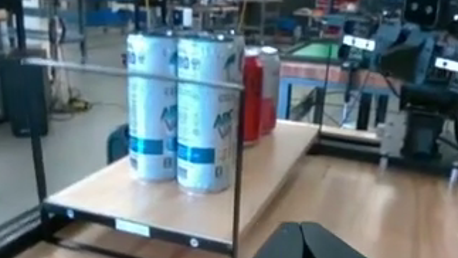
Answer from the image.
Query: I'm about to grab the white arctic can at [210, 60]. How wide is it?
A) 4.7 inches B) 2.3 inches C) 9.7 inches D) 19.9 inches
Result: B)
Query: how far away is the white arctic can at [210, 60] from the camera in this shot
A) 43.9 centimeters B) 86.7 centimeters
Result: A)
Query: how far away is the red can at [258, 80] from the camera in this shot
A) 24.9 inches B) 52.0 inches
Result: A)
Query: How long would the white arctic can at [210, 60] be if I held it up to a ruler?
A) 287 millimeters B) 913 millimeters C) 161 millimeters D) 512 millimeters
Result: C)
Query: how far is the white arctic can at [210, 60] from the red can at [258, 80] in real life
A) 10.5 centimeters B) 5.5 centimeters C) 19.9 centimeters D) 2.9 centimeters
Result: C)
